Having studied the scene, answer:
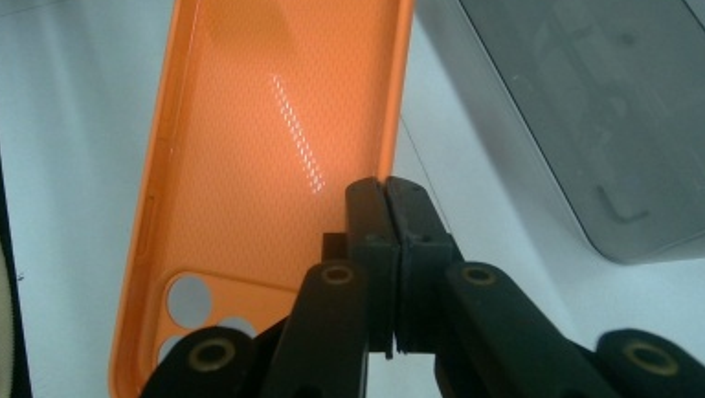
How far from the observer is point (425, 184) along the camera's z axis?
0.206 meters

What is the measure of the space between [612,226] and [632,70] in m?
0.096

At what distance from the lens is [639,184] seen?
0.208m

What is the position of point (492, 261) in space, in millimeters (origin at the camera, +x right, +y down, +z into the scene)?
(69, 31, 197)

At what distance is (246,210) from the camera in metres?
0.109

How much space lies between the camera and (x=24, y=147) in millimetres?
199

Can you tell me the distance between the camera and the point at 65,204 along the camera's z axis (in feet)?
0.634

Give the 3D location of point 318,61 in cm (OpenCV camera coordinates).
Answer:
(-0.9, -3.8, 10.8)

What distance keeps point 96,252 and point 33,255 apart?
0.029 m

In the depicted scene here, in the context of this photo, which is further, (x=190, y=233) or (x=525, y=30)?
(x=525, y=30)

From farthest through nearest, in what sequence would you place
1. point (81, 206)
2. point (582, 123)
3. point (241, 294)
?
point (582, 123), point (81, 206), point (241, 294)

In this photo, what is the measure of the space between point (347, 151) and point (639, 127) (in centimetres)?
19.6

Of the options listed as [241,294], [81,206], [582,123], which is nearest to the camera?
[241,294]

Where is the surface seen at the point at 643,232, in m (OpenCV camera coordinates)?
(0.145, 0.016, 0.200)

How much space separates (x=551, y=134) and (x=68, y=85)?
0.855 ft

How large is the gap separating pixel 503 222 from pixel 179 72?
162 mm

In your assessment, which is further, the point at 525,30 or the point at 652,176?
the point at 525,30

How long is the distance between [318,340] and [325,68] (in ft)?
0.252

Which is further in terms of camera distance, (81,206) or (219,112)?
(81,206)

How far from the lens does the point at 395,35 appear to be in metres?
0.099

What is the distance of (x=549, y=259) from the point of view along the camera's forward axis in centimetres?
19.8

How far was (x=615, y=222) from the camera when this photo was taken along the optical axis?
20.1 centimetres

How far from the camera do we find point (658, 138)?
21.7 cm
